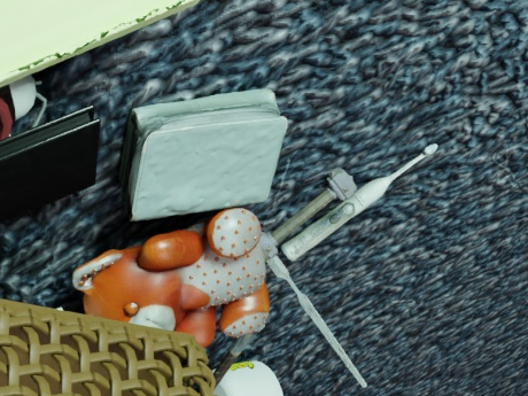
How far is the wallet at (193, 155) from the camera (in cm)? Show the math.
Opposite edges: (121, 166), (282, 142)
Physical size ≈ 13.2 cm
Apparent size = √((282 - 121)² + (166 - 142)²) = 163 px
Focal length ≈ 1050 px
Depth = focal length × physical size / apparent size = 1050 × 13.2 / 163 = 85.0 cm
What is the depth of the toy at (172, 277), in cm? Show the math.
Opposite edges: (84, 312), (274, 243)
Physical size ≈ 18.2 cm
Apparent size = √((274 - 84)² + (312 - 243)²) = 202 px
Depth = focal length × physical size / apparent size = 1050 × 18.2 / 202 = 94.6 cm
